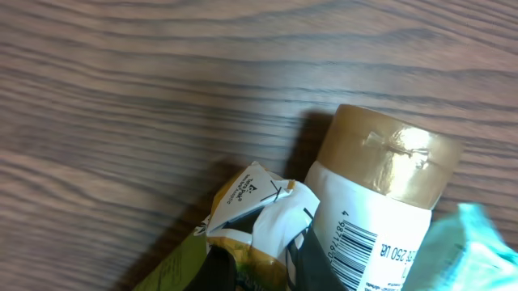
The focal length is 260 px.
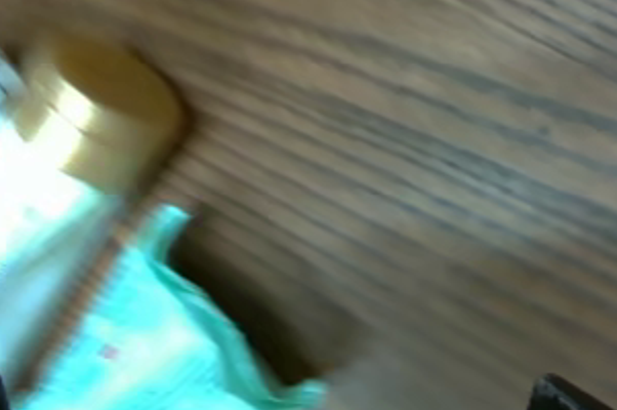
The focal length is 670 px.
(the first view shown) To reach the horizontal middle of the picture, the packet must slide left.
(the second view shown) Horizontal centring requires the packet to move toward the right.
